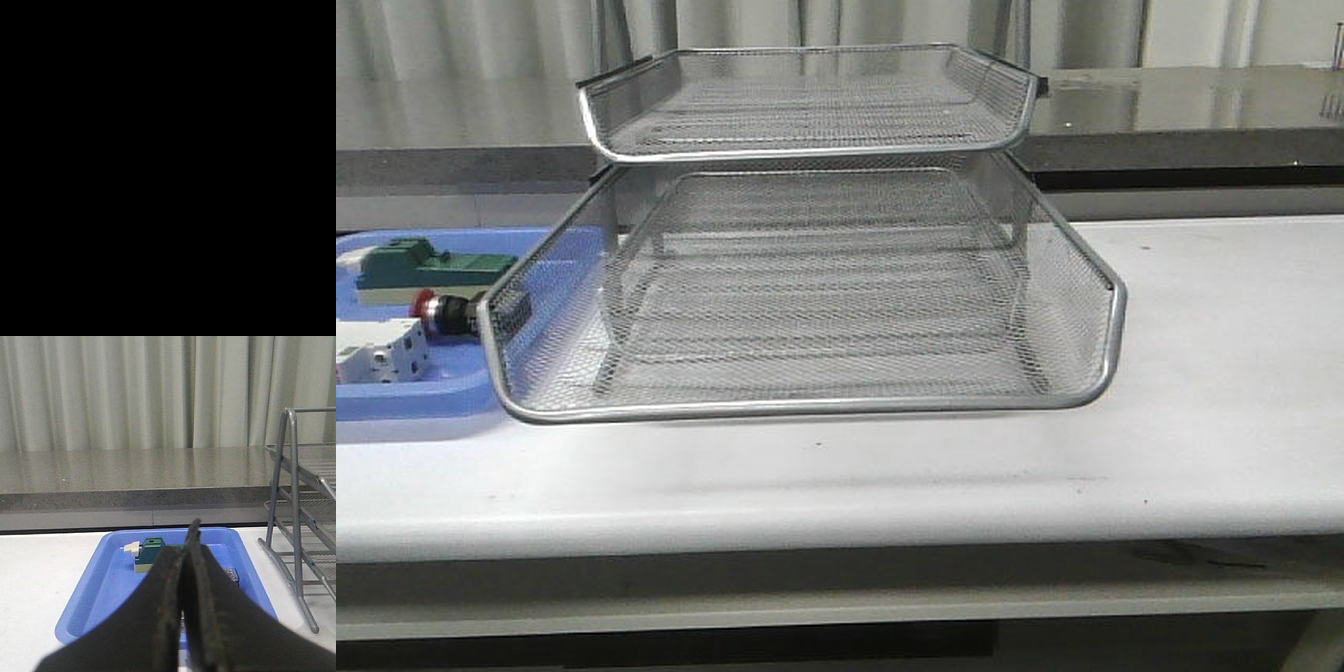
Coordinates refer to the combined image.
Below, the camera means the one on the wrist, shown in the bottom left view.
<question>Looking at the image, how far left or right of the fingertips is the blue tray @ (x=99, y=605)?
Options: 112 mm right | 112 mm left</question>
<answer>112 mm left</answer>
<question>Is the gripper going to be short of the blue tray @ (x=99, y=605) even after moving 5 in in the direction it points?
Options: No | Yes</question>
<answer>Yes</answer>
